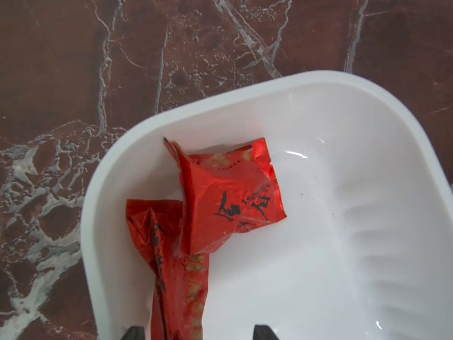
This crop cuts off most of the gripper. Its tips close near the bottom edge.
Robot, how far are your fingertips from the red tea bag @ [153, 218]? Something like 0.060 metres.
